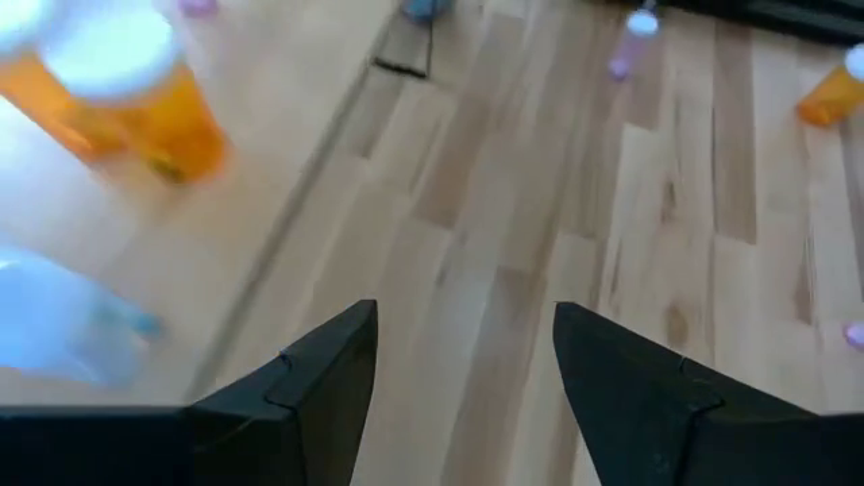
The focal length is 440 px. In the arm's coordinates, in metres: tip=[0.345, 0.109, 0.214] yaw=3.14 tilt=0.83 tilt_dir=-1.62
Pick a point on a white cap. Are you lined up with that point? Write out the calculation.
White cap: pixel (110, 53)
Where the gripper would land if lowered straight down: (435, 421)
Error right in the picture ≈ -0.132 m
Error up in the picture ≈ 0.106 m
Picture right, in the arm's axes = (cos(yaw), sin(yaw)) = (cos(3.14), sin(3.14)) = (-1.000, 0.002)
Picture up, in the arm's axes = (-sin(yaw), cos(yaw)) = (-0.002, -1.000)
Move = error right × picture right + error up × picture up = -0.132 × (-1.000, 0.002) + 0.106 × (-0.002, -1.000) = (0.132, -0.106) m
Goal = tip + move = (0.345, 0.109) + (0.132, -0.106) = (0.477, 0.003) m
Length of the move = √(0.132² + (-0.106)²) = 0.169 m
Lined up (within 0.02 m)? 0.169 ≥ 0.02, so no
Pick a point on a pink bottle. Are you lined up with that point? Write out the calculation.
Pink bottle: pixel (643, 26)
Where the gripper would land if lowered straight down: (435, 421)
Error right in the picture ≈ 0.200 m
Error up in the picture ≈ 0.351 m
Picture right, in the arm's axes = (cos(yaw), sin(yaw)) = (cos(3.14), sin(3.14)) = (-1.000, 0.002)
Picture up, in the arm's axes = (-sin(yaw), cos(yaw)) = (-0.002, -1.000)
Move = error right × picture right + error up × picture up = 0.200 × (-1.000, 0.002) + 0.351 × (-0.002, -1.000) = (-0.201, -0.351) m
Goal = tip + move = (0.345, 0.109) + (-0.201, -0.351) = (0.144, -0.242) m
Length of the move = √((-0.201)² + (-0.351)²) = 0.404 m
Lined up (within 0.02 m)? 0.404 ≥ 0.02, so no
